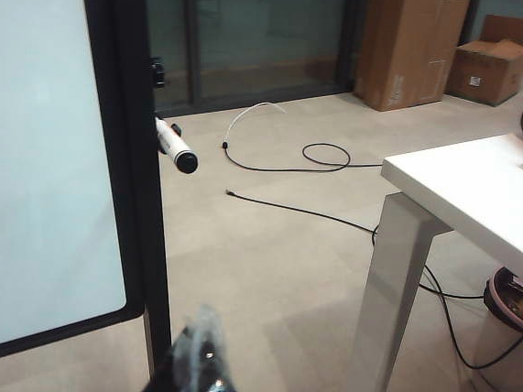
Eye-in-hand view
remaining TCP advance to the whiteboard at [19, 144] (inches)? 7.4 in or so.
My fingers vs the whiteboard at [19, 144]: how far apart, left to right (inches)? Around 5.6 in left.
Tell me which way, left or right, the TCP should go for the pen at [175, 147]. Going by the photo, left.
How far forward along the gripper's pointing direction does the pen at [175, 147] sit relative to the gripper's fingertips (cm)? Approx. 19.1 cm.
